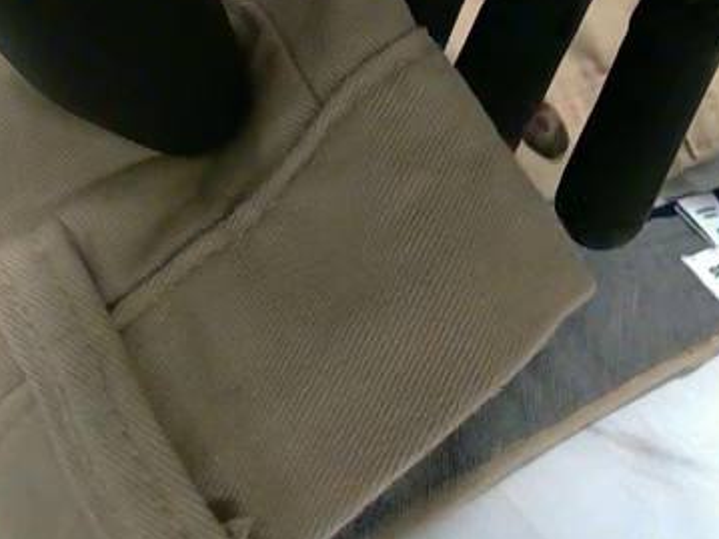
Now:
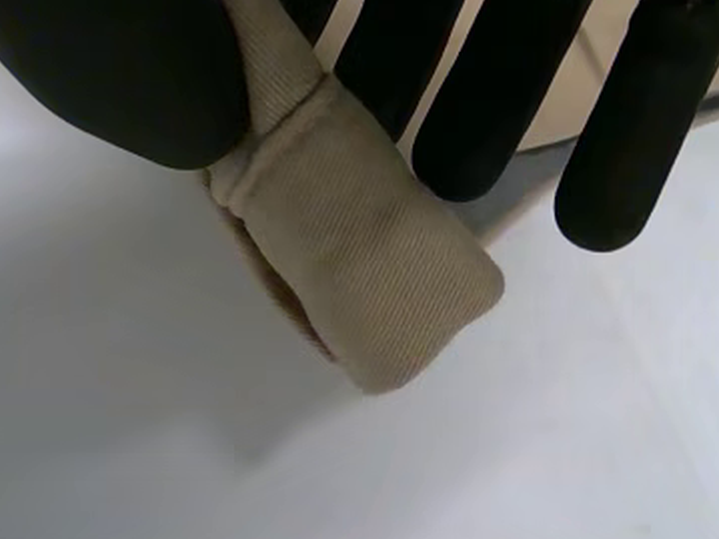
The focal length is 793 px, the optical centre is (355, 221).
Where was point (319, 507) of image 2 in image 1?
out of view
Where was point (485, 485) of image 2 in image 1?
out of view
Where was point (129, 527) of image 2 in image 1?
out of view
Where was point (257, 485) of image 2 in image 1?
out of view
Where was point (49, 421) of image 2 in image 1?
out of view
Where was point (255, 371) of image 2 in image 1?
out of view
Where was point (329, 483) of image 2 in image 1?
out of view
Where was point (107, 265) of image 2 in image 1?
out of view
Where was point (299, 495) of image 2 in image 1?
out of view
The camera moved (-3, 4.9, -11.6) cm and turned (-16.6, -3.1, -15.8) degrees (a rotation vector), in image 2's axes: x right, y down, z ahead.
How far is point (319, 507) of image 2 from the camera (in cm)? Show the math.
Same point in image 1: out of view, so can't triangulate
Depth: about 19.6 cm
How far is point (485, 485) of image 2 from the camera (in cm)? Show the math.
Same point in image 1: out of view, so can't triangulate
Depth: about 22.2 cm
